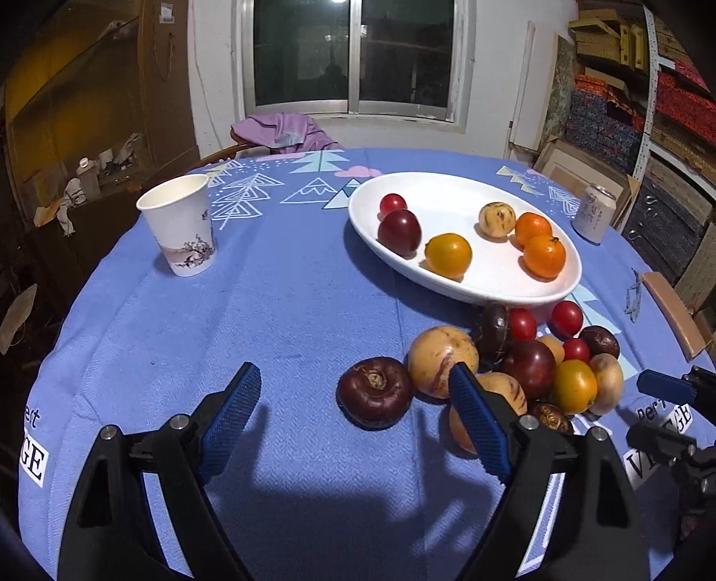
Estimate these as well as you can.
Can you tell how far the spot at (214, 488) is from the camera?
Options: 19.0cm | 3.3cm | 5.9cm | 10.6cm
10.6cm
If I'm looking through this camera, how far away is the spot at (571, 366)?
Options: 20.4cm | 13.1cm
13.1cm
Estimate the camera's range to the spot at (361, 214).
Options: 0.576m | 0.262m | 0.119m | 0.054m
0.262m
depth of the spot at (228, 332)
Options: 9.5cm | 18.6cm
18.6cm
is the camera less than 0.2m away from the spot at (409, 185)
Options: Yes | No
No
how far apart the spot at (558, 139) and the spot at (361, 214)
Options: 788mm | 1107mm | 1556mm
1556mm
